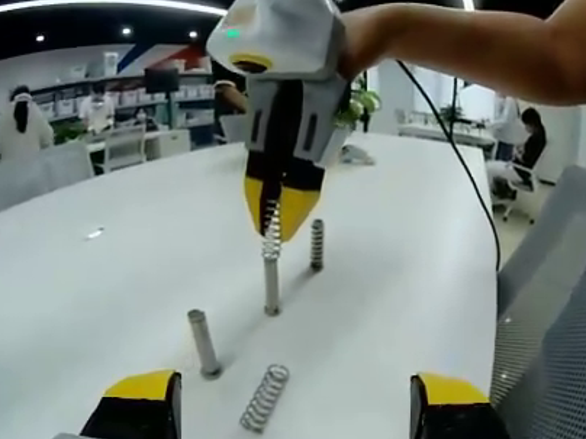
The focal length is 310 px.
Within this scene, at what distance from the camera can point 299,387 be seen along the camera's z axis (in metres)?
0.20

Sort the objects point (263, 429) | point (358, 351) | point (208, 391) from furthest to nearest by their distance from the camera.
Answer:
point (358, 351), point (208, 391), point (263, 429)

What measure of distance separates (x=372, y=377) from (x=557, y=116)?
18.752 feet

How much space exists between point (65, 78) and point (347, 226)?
202.65 inches

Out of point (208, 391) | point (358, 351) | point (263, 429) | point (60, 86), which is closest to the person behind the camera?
point (263, 429)

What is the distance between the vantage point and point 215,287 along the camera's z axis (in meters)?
0.32

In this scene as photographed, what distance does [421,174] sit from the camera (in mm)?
839

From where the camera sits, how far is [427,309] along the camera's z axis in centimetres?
27.3

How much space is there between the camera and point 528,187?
2935 mm

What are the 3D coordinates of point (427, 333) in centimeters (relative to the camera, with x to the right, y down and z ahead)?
(11.8, 10.1, 24.0)

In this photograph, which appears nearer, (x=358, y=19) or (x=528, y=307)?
(x=358, y=19)

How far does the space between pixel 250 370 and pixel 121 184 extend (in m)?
0.81

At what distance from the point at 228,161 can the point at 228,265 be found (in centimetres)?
73.8

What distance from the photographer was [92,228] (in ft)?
1.64

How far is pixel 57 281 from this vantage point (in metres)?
0.32

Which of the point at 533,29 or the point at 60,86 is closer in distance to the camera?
the point at 533,29

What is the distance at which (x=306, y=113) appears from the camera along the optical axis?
21.0 cm

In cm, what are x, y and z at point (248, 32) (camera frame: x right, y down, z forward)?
(-2.6, -10.6, 14.9)

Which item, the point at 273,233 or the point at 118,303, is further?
the point at 118,303

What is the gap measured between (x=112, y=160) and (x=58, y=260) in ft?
9.10

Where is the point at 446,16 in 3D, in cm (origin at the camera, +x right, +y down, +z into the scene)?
(13.2, -18.3, 20.4)

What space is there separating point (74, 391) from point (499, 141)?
4375mm

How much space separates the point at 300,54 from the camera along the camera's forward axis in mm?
162
